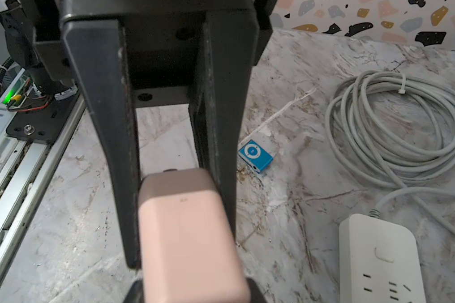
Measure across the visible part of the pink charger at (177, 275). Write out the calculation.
True size ≈ 2.5 cm
Endpoints: (142, 281), (242, 266)
Size in the image = √((242 - 142)² + (281 - 266)²) = 101 px
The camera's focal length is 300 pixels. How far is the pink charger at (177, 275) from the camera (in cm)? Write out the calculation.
Distance = focal length · true size / size in the image = 300 · 2.5 / 101 = 7.4 cm
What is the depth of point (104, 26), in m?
0.097
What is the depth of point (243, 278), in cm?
7.3
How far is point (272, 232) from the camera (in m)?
0.363
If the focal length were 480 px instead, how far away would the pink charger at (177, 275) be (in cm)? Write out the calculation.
Distance = focal length · true size / size in the image = 480 · 2.5 / 101 = 11.9 cm
